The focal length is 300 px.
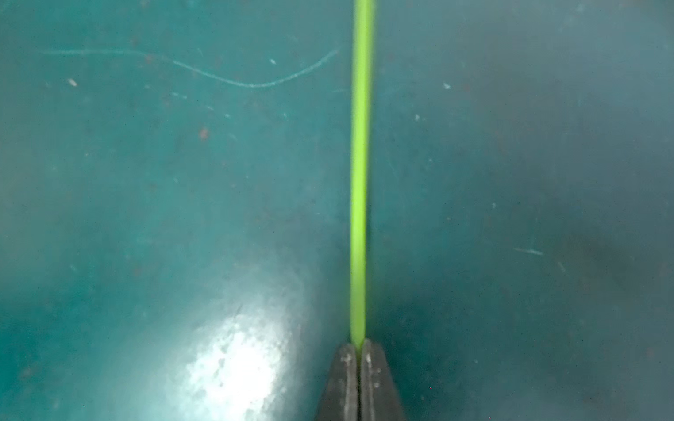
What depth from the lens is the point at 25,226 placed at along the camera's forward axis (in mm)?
110

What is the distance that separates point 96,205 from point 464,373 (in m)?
0.136

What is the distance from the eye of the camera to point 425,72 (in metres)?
0.105

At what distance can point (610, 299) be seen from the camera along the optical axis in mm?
97

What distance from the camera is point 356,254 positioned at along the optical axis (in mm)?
101

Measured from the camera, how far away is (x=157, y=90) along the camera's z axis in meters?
0.110

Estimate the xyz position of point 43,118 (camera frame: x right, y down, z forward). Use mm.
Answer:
(-105, -31, 111)

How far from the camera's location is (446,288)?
100 mm

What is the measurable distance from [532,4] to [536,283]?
0.310 ft

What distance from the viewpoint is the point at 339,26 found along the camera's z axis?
0.352 feet

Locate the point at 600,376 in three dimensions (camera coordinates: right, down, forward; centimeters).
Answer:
(8.7, 5.1, 9.6)

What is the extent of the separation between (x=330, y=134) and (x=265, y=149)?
0.92 inches

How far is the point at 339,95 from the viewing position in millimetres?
106

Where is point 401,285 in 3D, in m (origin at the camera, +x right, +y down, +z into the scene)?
(0.022, 0.023, 0.101)

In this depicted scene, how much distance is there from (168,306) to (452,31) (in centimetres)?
13.5

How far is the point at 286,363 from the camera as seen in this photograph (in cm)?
10.2

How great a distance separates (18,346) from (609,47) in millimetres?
228

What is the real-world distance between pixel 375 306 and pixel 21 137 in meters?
0.138
